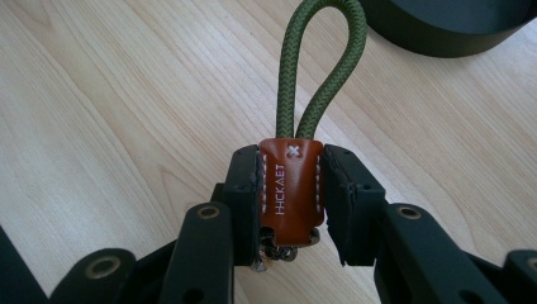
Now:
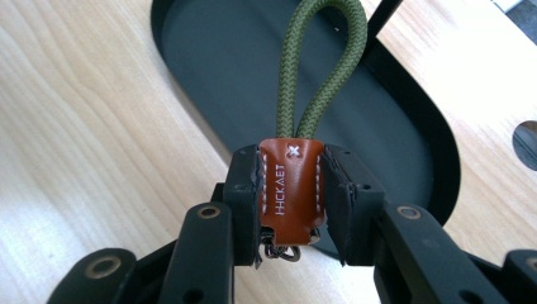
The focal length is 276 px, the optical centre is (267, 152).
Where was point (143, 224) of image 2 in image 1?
[227, 30]
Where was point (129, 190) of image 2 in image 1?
[210, 0]
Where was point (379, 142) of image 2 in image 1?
out of view
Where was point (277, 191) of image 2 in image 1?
moved
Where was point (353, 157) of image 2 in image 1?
on the gripper
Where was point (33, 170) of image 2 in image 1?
out of view
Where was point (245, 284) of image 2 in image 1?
hidden
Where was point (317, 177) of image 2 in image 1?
moved
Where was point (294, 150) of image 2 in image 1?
moved
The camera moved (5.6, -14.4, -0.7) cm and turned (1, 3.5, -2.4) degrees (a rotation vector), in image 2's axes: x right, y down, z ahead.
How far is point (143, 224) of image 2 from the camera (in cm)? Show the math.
In image 1: (227, 30)
Lens distortion: small
Without the rotation = (227, 30) rotated by (-1, -3.5, 2.4) degrees = (215, 33)
Shift in y = 33 − 224 = -191 px
Pixels from centre = 33 − 152 = -119 px
Depth = (focal length × move down − pixels from centre × move ahead) ÷ shift = (276 × (-14.4) − (-119) × (-0.7)) ÷ (-191) = (-3974.4 − 83.3) ÷ (-191) = -4057.7 ÷ (-191) = 21.2 cm
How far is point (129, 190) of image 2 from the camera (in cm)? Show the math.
In image 1: (210, 0)
Lens distortion: small
Without the rotation = (210, 0) rotated by (-1, -3.5, 2.4) degrees = (199, 2)
Shift in y = 2 − 190 = -188 px
Pixels from centre = 2 − 152 = -150 px
Depth = (focal length × move down − pixels from centre × move ahead) ÷ shift = (276 × (-14.4) − (-150) × (-0.7)) ÷ (-188) = (-3974.4 − 105) ÷ (-188) = -4079.4 ÷ (-188) = 21.7 cm
